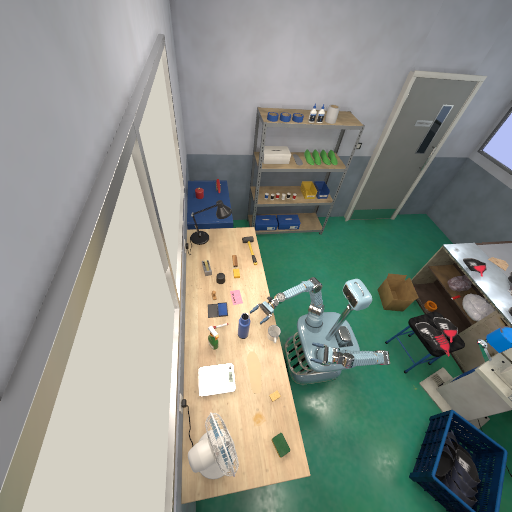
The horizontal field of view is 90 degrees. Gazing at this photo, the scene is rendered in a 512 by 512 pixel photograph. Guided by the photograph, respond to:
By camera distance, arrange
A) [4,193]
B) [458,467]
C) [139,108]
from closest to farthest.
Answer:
1. [4,193]
2. [139,108]
3. [458,467]

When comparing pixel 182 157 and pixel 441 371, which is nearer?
pixel 182 157

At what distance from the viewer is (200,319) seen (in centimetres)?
184.8

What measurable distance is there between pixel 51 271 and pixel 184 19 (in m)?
2.766

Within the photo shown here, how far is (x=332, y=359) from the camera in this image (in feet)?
5.390

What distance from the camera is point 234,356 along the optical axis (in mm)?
1698

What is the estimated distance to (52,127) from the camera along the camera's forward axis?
14.07 inches

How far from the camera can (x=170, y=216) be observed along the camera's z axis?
4.641 ft

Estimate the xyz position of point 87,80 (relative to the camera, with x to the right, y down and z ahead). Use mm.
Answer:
(-313, -326, 478)

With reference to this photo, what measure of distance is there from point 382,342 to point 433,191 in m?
2.819

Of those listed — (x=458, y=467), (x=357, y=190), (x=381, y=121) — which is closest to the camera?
(x=458, y=467)

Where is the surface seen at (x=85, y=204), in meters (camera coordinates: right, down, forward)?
(-0.291, -0.088, 0.439)

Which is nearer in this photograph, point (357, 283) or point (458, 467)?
point (357, 283)

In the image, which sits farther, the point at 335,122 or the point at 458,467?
the point at 335,122

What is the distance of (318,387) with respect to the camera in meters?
2.470

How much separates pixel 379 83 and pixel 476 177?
2.127 m

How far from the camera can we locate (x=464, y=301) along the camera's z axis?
2.713 meters

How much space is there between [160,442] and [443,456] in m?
2.477

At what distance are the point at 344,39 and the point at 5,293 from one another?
10.654ft

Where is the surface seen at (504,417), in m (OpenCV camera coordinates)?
(2.366, 1.538, 2.452)

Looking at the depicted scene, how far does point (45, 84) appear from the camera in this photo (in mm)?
347

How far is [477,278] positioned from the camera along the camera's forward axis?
2.544 metres

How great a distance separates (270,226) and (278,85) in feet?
5.498
